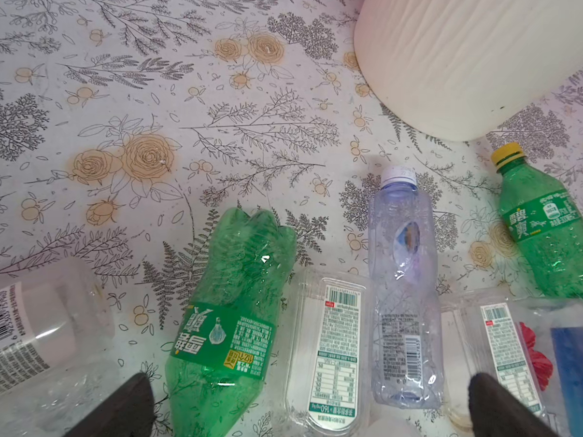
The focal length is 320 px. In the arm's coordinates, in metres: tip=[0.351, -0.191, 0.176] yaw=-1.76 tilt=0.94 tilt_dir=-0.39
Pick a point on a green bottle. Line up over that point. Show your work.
Green bottle: pixel (229, 303)
Where the gripper would land: (258, 382)
Gap right in the picture ≈ -0.021 m
Gap up in the picture ≈ 0.041 m
Picture right, in the arm's axes = (cos(yaw), sin(yaw)) = (cos(-1.76), sin(-1.76)) = (-0.188, -0.982)
Picture up, in the arm's axes = (-sin(yaw), cos(yaw)) = (0.982, -0.188)
Move = gap right * picture right + gap up * picture up = -0.021 * (-0.188, -0.982) + 0.041 * (0.982, -0.188) = (0.044, 0.013) m
New position = tip + move = (0.351, -0.191) + (0.044, 0.013) = (0.395, -0.178) m
Distance to move = sqrt(0.044^2 + 0.013^2) = 0.046 m
Already lined up (within 0.02 m)? 0.046 >= 0.02, so no
